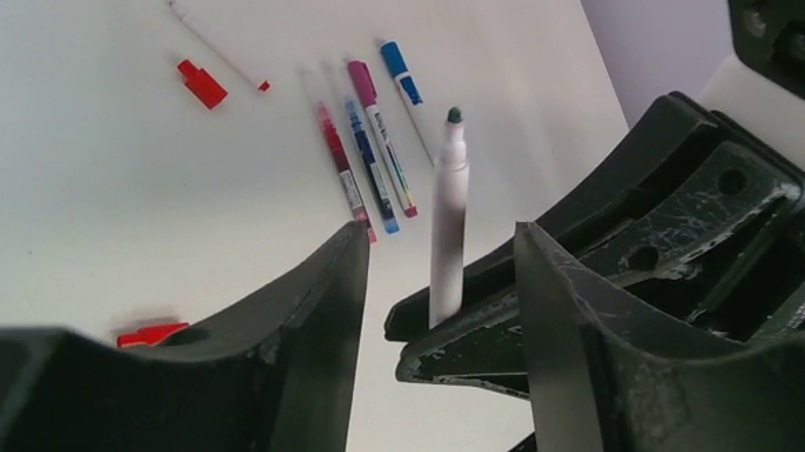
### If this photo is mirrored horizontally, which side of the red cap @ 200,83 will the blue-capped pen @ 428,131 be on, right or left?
left

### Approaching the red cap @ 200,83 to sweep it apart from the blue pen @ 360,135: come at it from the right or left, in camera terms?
right

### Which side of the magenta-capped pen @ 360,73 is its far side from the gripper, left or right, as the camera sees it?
left

